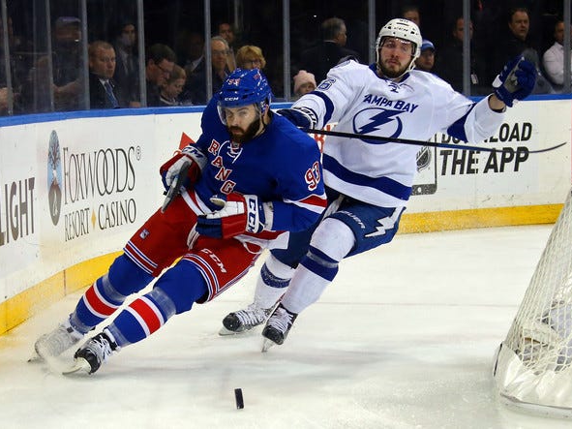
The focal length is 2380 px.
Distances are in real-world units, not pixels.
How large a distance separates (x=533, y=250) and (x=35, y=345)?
5893 mm

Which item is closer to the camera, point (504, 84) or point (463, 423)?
point (463, 423)

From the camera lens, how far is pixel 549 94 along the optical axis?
15327 millimetres

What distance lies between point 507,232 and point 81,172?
4.67 metres

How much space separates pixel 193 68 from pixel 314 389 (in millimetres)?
6434

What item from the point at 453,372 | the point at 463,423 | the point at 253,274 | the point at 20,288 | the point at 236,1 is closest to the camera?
the point at 463,423

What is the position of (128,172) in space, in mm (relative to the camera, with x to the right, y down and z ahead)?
(-752, -198, 11329)

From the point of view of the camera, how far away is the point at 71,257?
10.2m

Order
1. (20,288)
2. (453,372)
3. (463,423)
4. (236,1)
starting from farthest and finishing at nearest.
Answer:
(236,1)
(20,288)
(453,372)
(463,423)

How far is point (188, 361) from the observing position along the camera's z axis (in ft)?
25.4

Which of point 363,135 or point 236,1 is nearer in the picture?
point 363,135

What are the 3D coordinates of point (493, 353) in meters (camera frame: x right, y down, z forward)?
(0.70, 0.47, 7.99)

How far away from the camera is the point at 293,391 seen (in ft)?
22.8

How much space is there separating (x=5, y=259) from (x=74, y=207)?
66.7 inches

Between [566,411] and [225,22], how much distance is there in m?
7.64

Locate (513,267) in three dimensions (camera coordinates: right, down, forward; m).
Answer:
(1.13, 0.27, 11.85)

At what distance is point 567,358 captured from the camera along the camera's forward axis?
6.40m

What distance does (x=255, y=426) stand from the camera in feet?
20.2

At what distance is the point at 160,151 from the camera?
39.2 feet

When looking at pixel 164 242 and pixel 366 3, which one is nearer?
pixel 164 242

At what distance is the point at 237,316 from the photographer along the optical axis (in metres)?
8.61

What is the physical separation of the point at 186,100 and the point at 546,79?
3391 millimetres

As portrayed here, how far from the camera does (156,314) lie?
22.2ft
